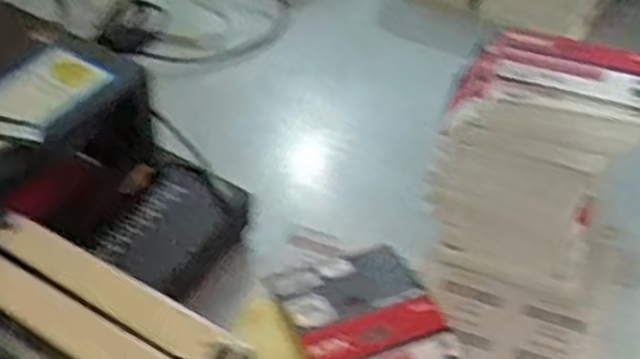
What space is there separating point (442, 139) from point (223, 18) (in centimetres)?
35.7

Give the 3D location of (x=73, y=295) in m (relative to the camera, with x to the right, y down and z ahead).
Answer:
(-0.134, 0.063, 0.406)

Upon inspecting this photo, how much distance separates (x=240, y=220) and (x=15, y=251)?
6.97 inches

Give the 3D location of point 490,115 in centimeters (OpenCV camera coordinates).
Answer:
(11.2, -4.1, 51.5)

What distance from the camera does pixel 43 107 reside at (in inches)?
20.33

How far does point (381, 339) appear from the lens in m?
0.515

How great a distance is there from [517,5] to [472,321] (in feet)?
1.276

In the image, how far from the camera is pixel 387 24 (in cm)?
80.1

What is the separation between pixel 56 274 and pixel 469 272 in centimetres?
30.2

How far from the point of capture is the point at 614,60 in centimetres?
54.4

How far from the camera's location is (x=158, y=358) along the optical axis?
37.5cm

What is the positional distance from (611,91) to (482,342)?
0.187 meters

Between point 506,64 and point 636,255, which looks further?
point 636,255

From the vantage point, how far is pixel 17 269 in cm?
41.9

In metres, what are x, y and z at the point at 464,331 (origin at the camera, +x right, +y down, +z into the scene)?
(0.100, 0.106, 0.532)

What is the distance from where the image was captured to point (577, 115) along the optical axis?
0.509m

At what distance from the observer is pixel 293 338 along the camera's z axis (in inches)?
20.20

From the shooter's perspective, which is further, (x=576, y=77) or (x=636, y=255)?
(x=636, y=255)

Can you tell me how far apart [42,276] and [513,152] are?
312mm

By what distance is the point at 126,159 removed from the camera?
1.801ft
